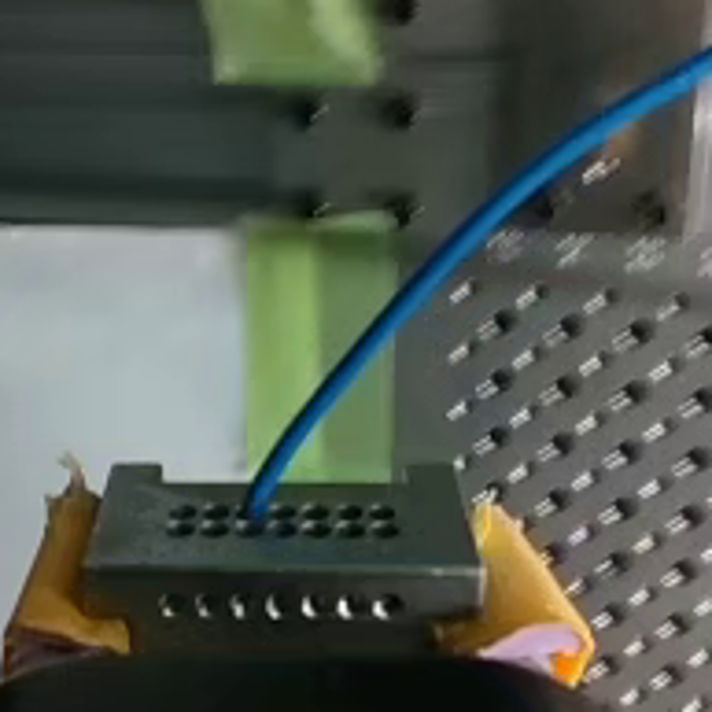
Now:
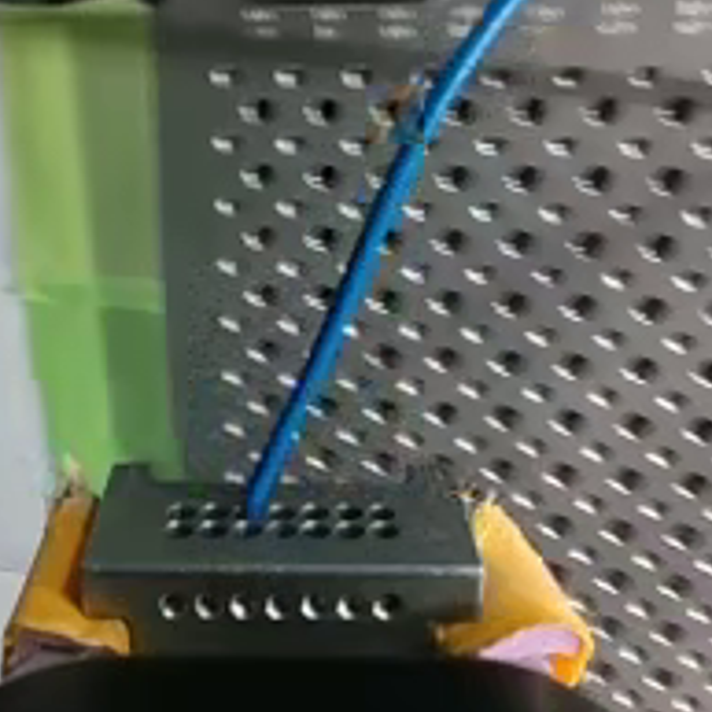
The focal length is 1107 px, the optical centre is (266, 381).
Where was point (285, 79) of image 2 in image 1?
[526, 295]
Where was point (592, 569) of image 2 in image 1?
out of view
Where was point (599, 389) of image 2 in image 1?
out of view
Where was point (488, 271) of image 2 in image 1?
out of view
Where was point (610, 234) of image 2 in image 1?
out of view
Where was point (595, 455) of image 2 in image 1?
out of view
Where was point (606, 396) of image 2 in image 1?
out of view
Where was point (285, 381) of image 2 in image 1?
hidden
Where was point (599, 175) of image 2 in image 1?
out of view
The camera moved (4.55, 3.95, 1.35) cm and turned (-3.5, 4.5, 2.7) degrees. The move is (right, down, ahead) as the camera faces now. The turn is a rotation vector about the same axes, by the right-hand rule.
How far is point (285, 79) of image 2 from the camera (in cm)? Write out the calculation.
In image 1: (526, 295)
Lens distortion: small
Without the rotation = (526, 295) rotated by (3.5, -4.5, -2.7) degrees = (431, 218)
Shift in x = 431 - 285 = 146 px
Pixels from centre = 431 - 266 = 165 px
Depth = (focal length * move right - pixels from centre * move ahead) / shift = (1107 * 4.55 - 165 * 1.35) / 146 = (5036.85 - 222.75) / 146 = 4814.1 / 146 = 33.0 cm
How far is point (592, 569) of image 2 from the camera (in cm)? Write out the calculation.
In image 1: out of view, so can't triangulate
Depth by eye ~ 38.0 cm
